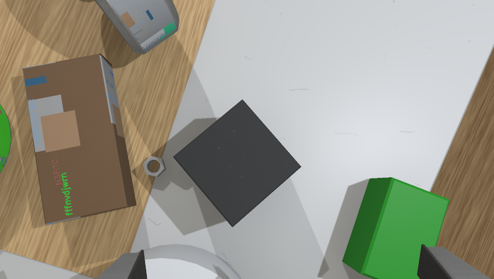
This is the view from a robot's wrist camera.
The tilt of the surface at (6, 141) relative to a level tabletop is 90 deg.
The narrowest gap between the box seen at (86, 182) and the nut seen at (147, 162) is 1 cm.
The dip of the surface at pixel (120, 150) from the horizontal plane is 90 deg.
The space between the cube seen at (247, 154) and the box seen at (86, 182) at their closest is 4 cm.
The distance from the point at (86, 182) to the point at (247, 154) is 10 cm.
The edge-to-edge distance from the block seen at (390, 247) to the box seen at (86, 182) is 15 cm.
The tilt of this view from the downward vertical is 8 deg.
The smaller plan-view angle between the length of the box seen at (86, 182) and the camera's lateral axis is 78 deg.
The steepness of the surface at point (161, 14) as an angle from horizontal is 71 deg.
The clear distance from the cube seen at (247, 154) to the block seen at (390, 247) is 6 cm.
